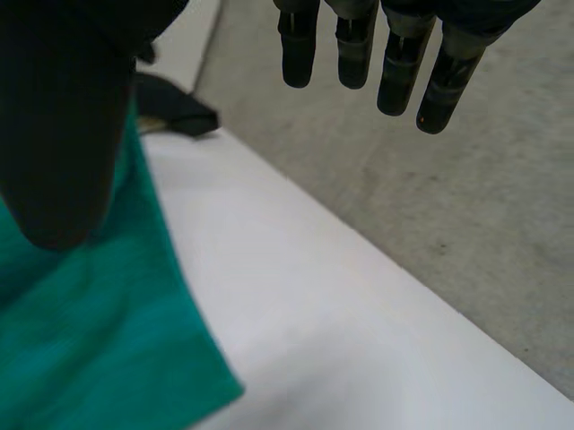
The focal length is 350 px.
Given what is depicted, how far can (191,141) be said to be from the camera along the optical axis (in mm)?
742

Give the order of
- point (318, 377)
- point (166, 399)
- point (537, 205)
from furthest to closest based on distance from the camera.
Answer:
point (537, 205) → point (318, 377) → point (166, 399)

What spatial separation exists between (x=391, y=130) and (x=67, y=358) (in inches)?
23.42

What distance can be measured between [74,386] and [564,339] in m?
0.614

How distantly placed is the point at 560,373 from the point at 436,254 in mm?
236

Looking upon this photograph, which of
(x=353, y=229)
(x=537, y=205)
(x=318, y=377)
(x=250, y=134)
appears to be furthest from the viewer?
(x=250, y=134)

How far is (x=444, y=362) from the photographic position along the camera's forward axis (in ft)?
1.456

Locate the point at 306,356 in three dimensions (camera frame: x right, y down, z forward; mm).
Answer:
(22, 143, 350)

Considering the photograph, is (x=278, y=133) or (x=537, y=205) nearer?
(x=537, y=205)

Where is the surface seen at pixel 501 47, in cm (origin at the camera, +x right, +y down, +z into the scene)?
(33.3, -25.3, 53.4)

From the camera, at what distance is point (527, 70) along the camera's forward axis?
516 mm

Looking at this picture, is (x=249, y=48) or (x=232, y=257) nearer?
(x=232, y=257)

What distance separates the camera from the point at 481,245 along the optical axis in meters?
0.569

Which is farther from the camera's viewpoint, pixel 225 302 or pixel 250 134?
pixel 250 134

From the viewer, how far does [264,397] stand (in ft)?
0.952

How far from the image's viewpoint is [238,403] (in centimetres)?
27.6

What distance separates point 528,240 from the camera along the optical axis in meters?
0.527

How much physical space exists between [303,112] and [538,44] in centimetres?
42.5

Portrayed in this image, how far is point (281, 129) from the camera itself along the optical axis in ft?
2.695

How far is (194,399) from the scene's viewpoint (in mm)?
259

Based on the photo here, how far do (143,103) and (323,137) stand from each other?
0.357 metres

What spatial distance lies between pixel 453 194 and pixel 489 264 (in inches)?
4.94

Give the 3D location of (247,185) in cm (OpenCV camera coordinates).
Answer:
(-6.8, -4.9, 66.8)
